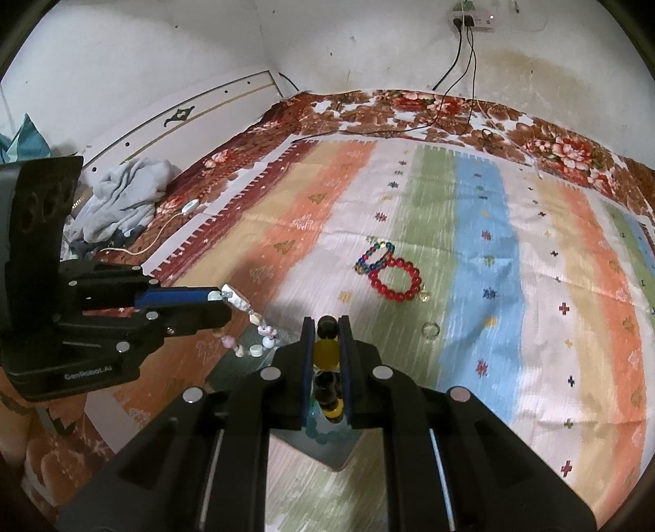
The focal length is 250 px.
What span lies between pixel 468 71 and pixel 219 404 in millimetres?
1171

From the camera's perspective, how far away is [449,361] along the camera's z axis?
24.4 centimetres

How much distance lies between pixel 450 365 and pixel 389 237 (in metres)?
0.224

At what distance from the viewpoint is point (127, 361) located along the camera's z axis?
0.078 meters

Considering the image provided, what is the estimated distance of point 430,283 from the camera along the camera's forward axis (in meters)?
0.323

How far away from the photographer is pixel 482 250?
343 millimetres

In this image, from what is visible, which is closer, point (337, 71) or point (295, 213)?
point (295, 213)

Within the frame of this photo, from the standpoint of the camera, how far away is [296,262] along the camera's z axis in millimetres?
379

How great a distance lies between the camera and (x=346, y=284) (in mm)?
342

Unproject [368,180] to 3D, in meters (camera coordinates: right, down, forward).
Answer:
(0.088, -0.182, 0.520)

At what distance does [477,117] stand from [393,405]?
101.5 cm

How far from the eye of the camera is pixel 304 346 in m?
0.095

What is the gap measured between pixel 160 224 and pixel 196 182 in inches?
8.10

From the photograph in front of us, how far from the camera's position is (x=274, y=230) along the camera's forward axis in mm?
445

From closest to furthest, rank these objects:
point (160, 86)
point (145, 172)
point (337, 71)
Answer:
point (145, 172)
point (160, 86)
point (337, 71)

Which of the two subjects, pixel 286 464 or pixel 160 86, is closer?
pixel 286 464

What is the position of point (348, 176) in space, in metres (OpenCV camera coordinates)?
(0.046, -0.199, 0.542)
